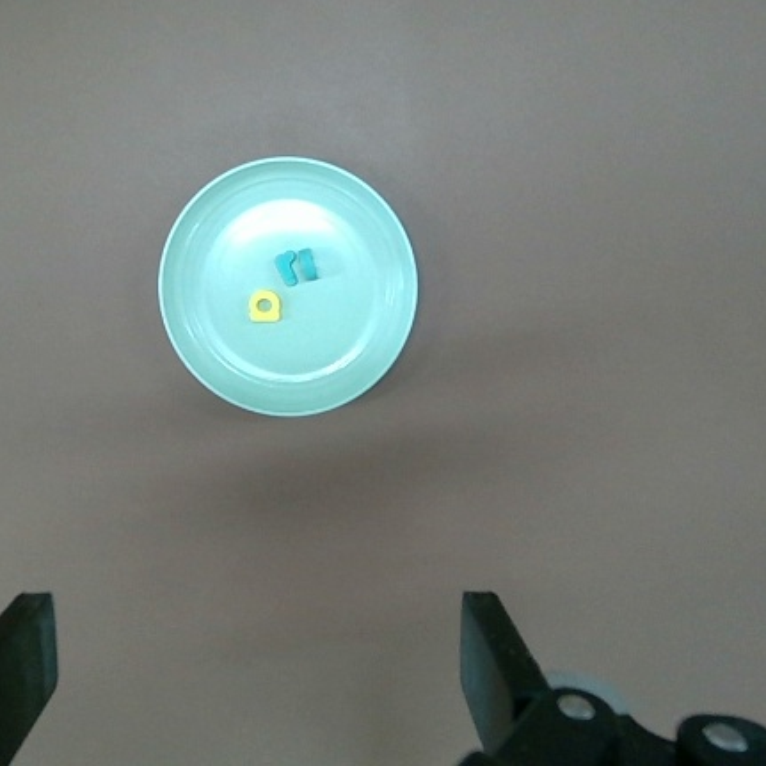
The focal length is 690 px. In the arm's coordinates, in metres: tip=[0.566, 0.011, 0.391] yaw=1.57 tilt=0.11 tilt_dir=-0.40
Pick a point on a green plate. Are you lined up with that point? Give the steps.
Green plate: at (295, 231)
Going straight down, the gripper lands at: (311, 333)
Gap right in the picture ≈ -0.011 m
Gap up in the picture ≈ 0.080 m
Picture right, in the arm's axes = (cos(yaw), sin(yaw)) = (cos(1.57), sin(1.57)) = (0.001, 1.000)
Picture up, in the arm's axes = (-sin(yaw), cos(yaw)) = (-1.000, 0.001)
Move = gap right × picture right + gap up × picture up = -0.011 × (0.001, 1.000) + 0.080 × (-1.000, 0.001) = (-0.080, -0.011) m
Target = tip + move = (0.566, 0.011) + (-0.080, -0.011) = (0.486, 0.000) m
Distance to move = √((-0.080)² + (-0.011)²) = 0.081 m
Lined up (within 0.02 m)? 0.081 ≥ 0.02, so no
